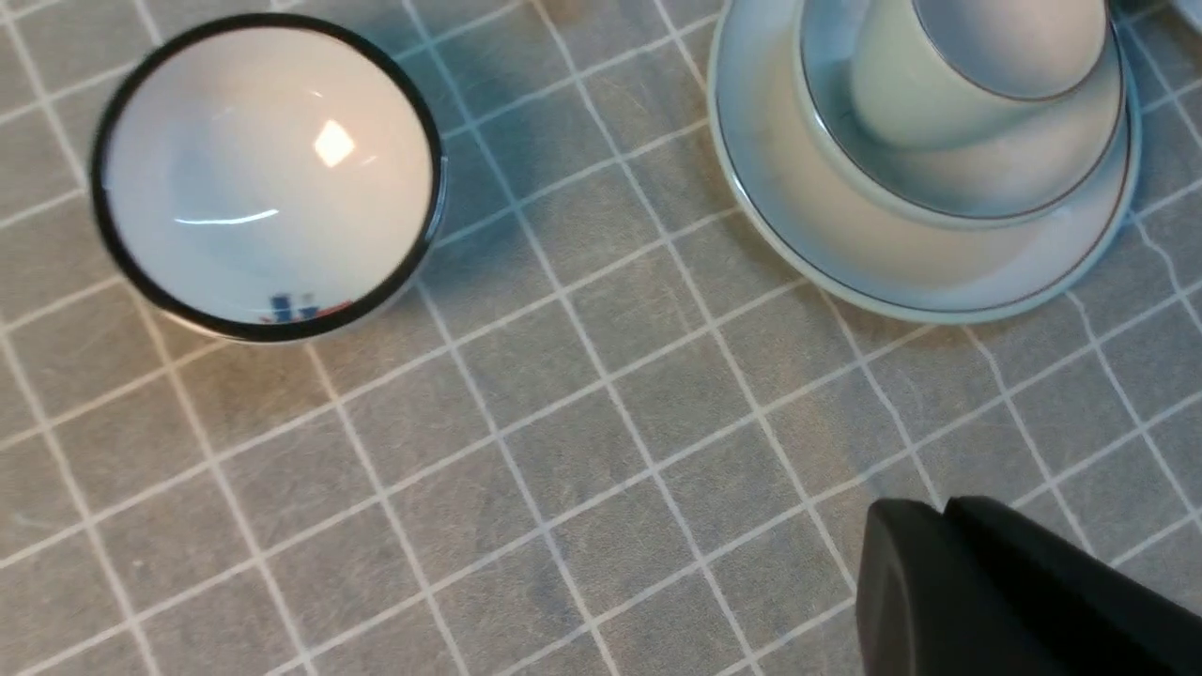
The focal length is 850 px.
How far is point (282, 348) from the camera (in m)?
0.32
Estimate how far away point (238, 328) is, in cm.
27.0
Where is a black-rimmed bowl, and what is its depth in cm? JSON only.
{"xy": [269, 169], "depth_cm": 30.7}
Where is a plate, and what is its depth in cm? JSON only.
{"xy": [797, 245], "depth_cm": 33.4}
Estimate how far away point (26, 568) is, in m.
0.30
